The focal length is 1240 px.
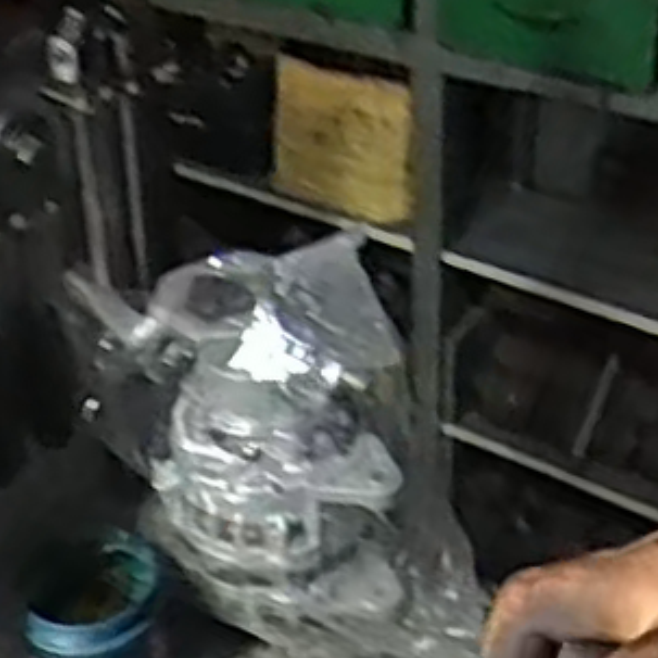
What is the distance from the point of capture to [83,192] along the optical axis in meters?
0.778

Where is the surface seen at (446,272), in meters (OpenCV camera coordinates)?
(0.159, -0.077, 1.681)

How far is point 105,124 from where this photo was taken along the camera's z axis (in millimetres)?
768

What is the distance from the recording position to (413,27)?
58.47 inches

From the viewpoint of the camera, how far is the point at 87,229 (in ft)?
2.604

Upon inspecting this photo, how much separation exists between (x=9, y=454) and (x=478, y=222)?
1099 millimetres

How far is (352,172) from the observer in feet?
5.599

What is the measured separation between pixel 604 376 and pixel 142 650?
43.56 inches

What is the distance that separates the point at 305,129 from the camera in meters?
1.699

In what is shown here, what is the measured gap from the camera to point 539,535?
182.6 cm

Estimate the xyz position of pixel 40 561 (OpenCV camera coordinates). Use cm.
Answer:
(-18.8, 15.1, 81.4)

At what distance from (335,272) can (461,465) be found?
1.159 meters

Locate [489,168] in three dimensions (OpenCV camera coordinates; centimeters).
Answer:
(23.4, -23.4, 180.2)

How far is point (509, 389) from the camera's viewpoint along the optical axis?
5.851 feet

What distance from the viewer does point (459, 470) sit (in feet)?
6.000

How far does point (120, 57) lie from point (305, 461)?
27.1 cm

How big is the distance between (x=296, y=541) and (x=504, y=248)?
3.437 feet
